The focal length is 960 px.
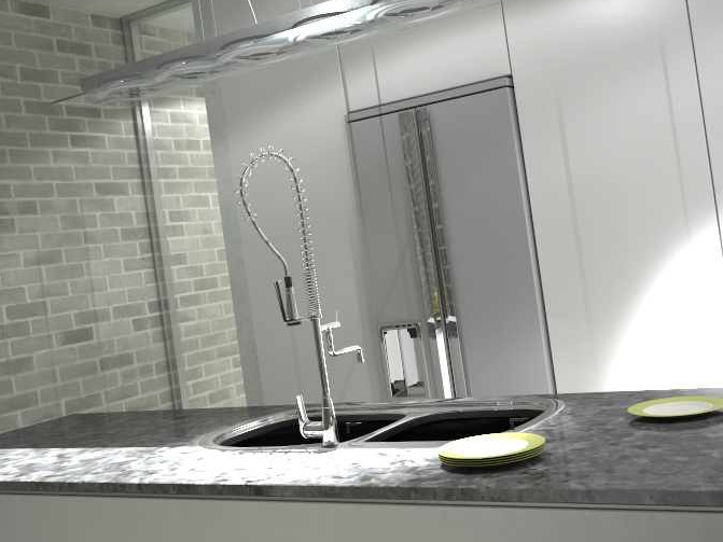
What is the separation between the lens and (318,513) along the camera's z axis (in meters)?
1.93

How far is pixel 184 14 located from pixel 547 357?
2.96m

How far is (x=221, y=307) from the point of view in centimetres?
536

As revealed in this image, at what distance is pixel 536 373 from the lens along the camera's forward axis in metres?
3.66

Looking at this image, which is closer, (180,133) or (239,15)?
(239,15)

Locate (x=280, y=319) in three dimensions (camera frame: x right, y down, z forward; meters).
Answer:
(-0.37, 0.22, 4.33)

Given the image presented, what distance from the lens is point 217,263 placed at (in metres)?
5.35

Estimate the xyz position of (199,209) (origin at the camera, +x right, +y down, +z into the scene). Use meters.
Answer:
(-0.91, -0.35, 5.38)

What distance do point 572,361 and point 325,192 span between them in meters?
1.28

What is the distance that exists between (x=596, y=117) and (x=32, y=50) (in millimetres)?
3075

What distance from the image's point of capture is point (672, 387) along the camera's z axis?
3.43m

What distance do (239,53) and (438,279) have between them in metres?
1.48

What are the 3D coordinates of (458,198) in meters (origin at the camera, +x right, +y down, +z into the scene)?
(0.38, -0.29, 3.76)

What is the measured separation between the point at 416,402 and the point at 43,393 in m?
2.74

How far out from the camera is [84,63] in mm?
5306

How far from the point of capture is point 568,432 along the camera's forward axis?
2.09 m

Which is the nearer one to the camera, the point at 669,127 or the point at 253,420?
the point at 253,420

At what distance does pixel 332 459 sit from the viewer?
2151 mm

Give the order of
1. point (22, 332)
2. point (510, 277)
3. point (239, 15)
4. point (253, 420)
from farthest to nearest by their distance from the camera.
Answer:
point (22, 332)
point (239, 15)
point (510, 277)
point (253, 420)

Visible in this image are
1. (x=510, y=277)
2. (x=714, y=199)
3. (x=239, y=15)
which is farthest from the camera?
(x=239, y=15)

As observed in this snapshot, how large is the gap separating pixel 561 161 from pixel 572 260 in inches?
14.7

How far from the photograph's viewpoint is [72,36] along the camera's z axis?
526cm

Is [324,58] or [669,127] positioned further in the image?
[324,58]
